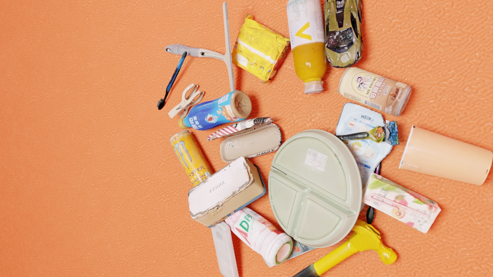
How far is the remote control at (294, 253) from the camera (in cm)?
76.2
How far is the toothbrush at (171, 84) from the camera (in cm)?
88.8
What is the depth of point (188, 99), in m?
0.855
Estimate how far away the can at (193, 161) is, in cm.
85.7
